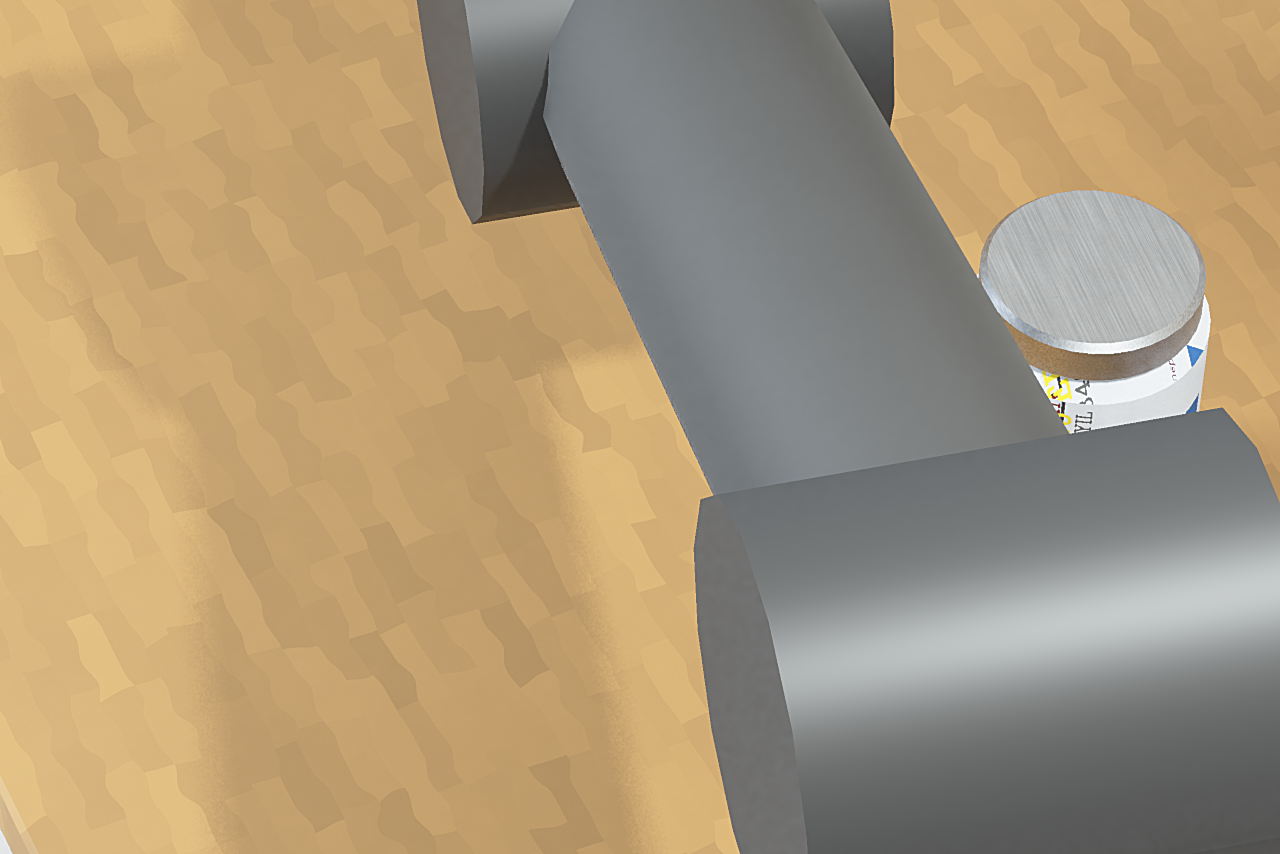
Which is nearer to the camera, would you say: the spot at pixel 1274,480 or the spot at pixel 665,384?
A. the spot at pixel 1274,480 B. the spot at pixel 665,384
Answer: B
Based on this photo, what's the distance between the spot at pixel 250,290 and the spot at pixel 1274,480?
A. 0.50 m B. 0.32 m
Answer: B
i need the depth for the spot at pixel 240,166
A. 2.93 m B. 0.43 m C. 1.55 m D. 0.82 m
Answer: C
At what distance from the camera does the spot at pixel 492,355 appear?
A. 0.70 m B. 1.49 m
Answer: B
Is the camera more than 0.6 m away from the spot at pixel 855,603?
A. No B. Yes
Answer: B
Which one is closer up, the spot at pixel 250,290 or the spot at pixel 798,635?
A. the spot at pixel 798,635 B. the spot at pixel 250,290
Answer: A
